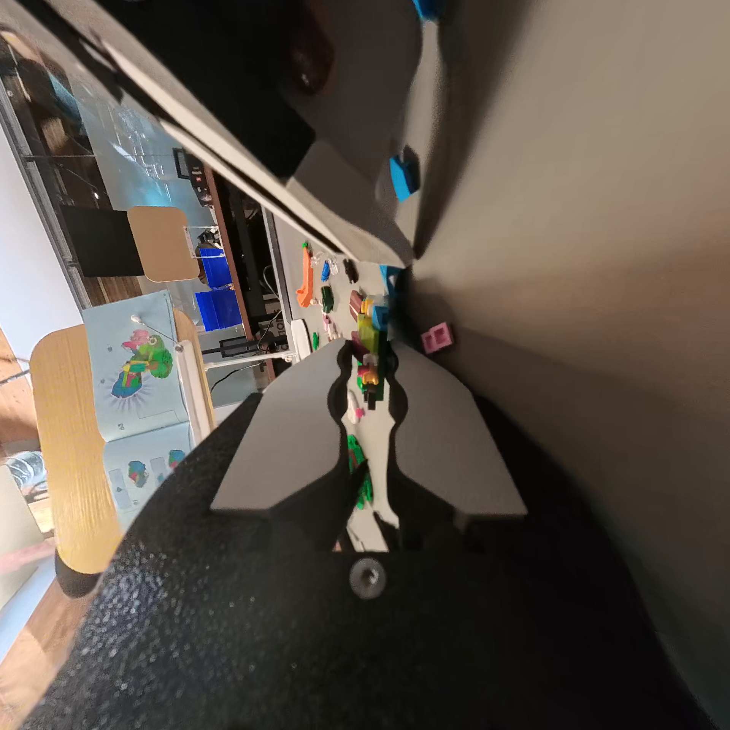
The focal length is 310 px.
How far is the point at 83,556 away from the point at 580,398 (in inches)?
23.78

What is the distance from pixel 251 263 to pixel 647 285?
5.826 feet

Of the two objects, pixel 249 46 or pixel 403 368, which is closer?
pixel 249 46

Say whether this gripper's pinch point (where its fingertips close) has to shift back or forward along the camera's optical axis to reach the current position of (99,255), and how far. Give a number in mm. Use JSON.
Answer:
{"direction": "forward", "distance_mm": 1171}

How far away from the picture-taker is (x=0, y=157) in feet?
8.814

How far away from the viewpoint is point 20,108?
2.723 metres

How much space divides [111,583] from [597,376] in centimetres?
9.8

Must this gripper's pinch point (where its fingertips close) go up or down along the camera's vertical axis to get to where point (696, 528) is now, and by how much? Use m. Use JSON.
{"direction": "down", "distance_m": 0.038}

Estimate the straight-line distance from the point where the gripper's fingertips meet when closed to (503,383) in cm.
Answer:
6.9

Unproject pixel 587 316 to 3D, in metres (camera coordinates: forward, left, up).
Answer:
(0.062, -0.046, 0.010)

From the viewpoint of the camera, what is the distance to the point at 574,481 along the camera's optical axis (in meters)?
0.074

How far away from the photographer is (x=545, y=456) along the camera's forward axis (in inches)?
3.17

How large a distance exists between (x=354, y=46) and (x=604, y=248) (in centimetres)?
7.6

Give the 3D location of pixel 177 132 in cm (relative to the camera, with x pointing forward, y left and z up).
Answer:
(10.6, 6.5, 8.1)

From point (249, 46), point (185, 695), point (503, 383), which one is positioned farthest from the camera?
point (503, 383)

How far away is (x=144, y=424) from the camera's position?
16.57 inches

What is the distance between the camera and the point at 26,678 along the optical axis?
2645 mm

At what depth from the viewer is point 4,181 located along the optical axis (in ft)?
8.959

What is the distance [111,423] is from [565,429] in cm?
52.9

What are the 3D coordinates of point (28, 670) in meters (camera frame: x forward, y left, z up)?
(2.639, 2.902, -2.633)

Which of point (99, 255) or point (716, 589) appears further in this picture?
point (99, 255)

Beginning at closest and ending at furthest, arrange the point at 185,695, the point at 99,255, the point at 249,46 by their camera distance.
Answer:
the point at 185,695
the point at 249,46
the point at 99,255

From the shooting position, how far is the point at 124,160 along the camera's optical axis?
3.065m

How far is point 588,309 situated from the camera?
0.062 meters

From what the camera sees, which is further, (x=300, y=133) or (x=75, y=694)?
(x=300, y=133)

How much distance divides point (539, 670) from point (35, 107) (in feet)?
15.356

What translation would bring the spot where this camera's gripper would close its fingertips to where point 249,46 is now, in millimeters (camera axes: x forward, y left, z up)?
(-81, 24, 56)
